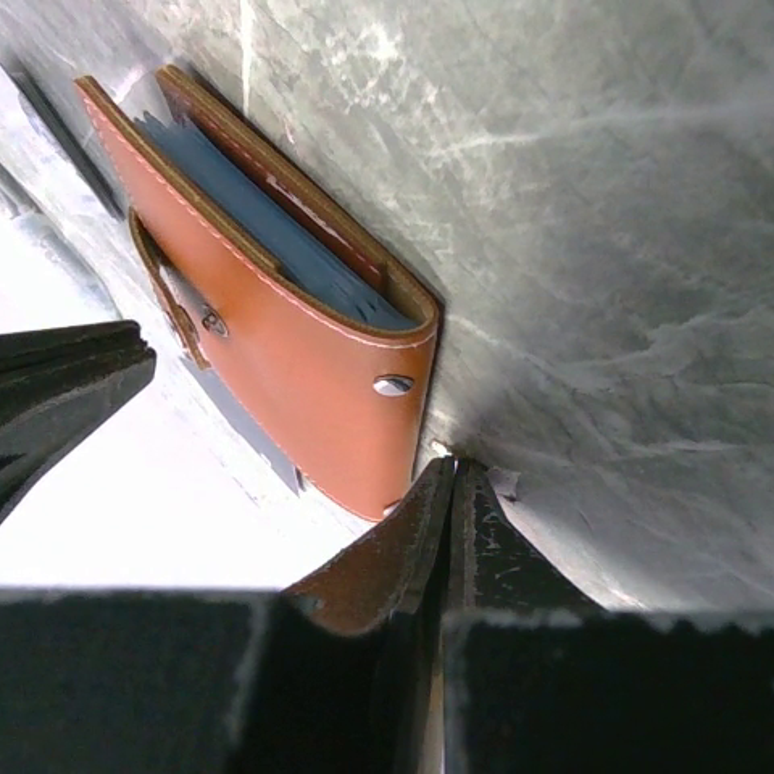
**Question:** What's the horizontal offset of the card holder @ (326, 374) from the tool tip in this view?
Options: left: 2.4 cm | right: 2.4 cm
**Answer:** left: 2.4 cm

